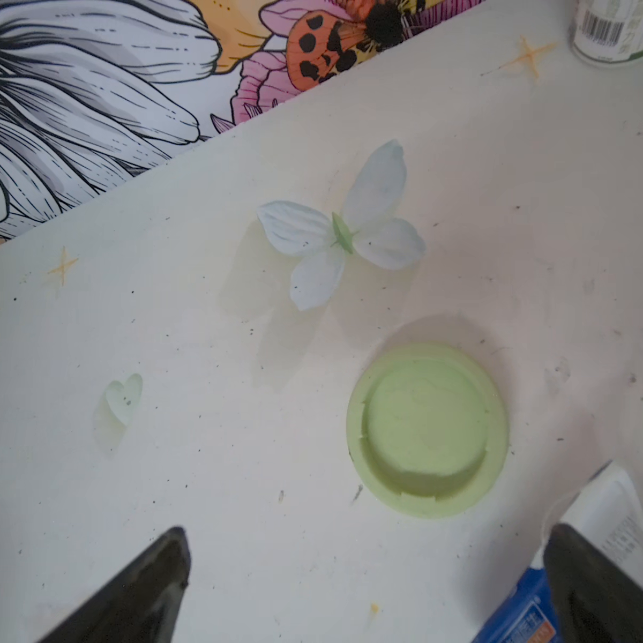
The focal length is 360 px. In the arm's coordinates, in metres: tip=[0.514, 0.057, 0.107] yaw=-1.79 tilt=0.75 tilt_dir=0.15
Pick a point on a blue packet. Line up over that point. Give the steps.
Blue packet: at (518, 612)
Going straight down, the gripper lands at: (426, 487)
Gap right in the picture: about 0.038 m
Gap up in the picture: about -0.038 m
Picture right, in the arm's axes = (cos(yaw), sin(yaw)) = (cos(-1.79), sin(-1.79)) = (-0.217, -0.976)
Picture up, in the arm's axes = (-sin(yaw), cos(yaw)) = (0.976, -0.217)
Move = gap right * picture right + gap up * picture up = 0.038 * (-0.217, -0.976) + (-0.038) * (0.976, -0.217) = (-0.045, -0.029) m
New position = tip + move = (0.514, 0.057) + (-0.045, -0.029) = (0.469, 0.028) m
Length of the move = sqrt((-0.045)^2 + (-0.029)^2) = 0.054 m
Lined up before moving (within 0.02 m)? 0.054 >= 0.02, so no
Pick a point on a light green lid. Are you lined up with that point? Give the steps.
Light green lid: at (427, 429)
Going straight down, the gripper lands at: (426, 487)
Gap right in the picture: about 0.001 m
Gap up in the picture: about 0.027 m
Picture right, in the arm's axes = (cos(yaw), sin(yaw)) = (cos(-1.79), sin(-1.79)) = (-0.217, -0.976)
Picture up, in the arm's axes = (-sin(yaw), cos(yaw)) = (0.976, -0.217)
Move = gap right * picture right + gap up * picture up = 0.001 * (-0.217, -0.976) + 0.027 * (0.976, -0.217) = (0.026, -0.007) m
New position = tip + move = (0.514, 0.057) + (0.026, -0.007) = (0.540, 0.050) m
Length of the move = sqrt(0.026^2 + (-0.007)^2) = 0.027 m
Lined up (within 0.02 m)? 0.027 >= 0.02, so no
